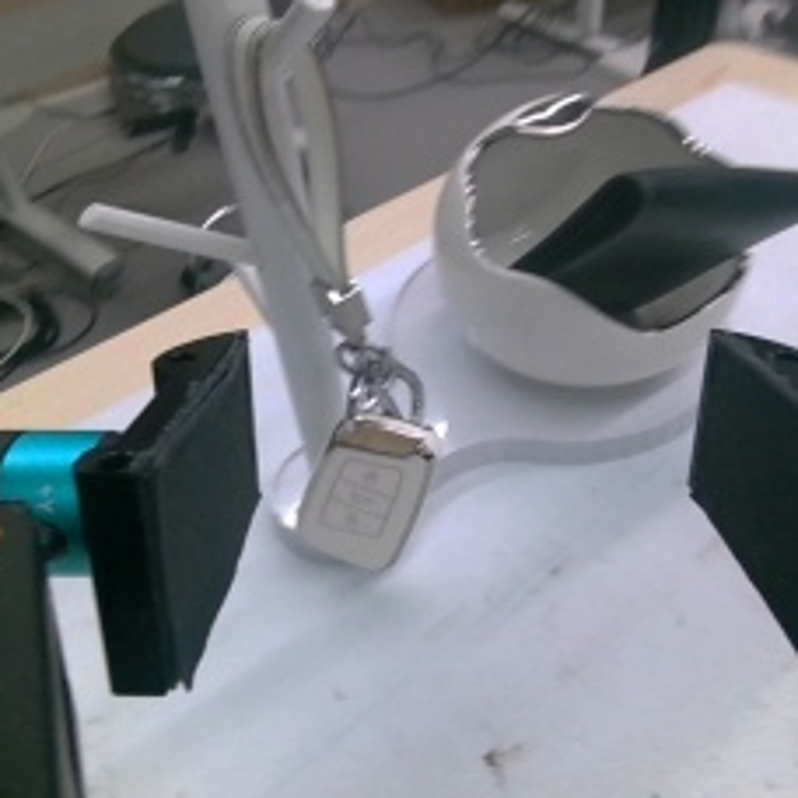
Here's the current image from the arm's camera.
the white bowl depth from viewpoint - 0.290 m.
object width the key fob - 0.038 m.
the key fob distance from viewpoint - 0.269 m.
